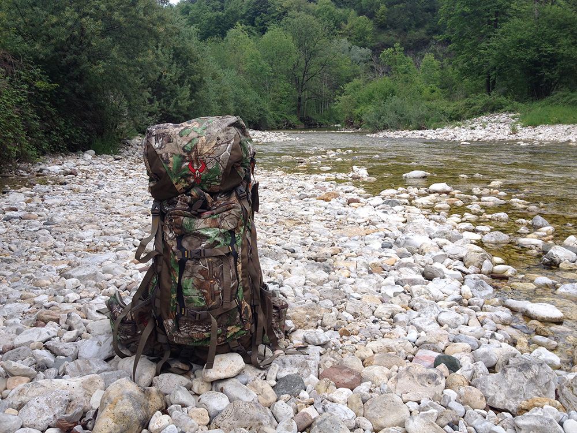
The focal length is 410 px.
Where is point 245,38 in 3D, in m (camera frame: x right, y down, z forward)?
(-5.64, -23.26, 53.84)

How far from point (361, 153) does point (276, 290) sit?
11719 millimetres

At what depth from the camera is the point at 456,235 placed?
4.94 m

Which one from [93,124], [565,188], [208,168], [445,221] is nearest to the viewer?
[208,168]

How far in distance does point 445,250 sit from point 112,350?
11.2ft

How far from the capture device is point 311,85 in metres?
54.1

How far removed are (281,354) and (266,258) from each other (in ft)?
5.83

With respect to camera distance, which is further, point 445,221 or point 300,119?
point 300,119

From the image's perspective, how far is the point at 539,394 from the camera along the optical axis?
212cm

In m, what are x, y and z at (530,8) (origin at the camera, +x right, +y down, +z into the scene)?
(15.20, -13.07, 25.80)

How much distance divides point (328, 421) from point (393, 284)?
1924 millimetres

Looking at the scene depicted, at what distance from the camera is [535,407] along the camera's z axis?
204cm

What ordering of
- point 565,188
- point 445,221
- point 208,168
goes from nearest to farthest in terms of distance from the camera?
point 208,168
point 445,221
point 565,188

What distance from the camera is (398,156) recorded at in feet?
44.0

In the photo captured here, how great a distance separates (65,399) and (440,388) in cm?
189

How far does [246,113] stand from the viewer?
118 ft

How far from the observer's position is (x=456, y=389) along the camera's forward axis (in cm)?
222

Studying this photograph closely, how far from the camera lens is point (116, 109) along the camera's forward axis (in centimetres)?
1259

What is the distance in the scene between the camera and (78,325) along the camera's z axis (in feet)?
9.02

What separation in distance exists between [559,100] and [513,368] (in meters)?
25.1

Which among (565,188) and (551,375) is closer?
(551,375)

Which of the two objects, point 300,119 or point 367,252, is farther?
point 300,119

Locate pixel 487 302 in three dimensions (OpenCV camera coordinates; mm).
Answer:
(1651, 714, 3400)
